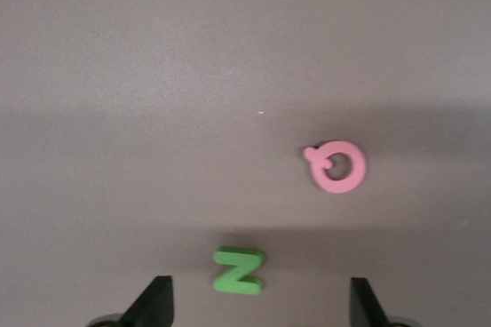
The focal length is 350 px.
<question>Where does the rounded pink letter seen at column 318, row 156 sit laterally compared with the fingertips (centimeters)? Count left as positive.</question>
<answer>-3.2</answer>
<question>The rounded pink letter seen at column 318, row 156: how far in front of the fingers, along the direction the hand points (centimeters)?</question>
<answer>5.4</answer>
